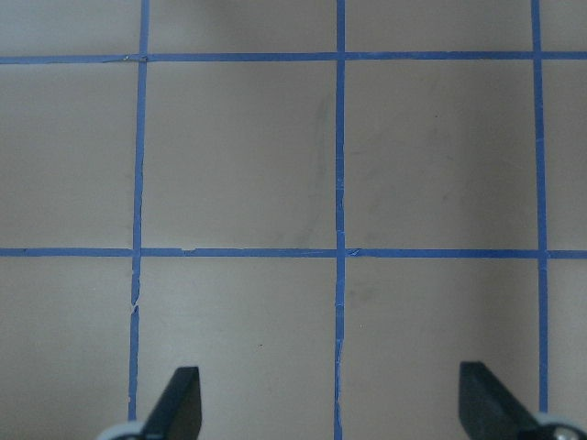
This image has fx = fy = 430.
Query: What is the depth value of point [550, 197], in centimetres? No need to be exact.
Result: 50 cm
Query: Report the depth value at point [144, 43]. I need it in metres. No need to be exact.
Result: 0.52 m
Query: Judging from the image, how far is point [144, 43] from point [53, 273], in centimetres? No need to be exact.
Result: 30 cm
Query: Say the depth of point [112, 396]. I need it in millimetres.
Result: 500 mm
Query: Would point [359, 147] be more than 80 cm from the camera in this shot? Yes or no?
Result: no
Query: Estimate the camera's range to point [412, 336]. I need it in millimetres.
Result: 495 mm
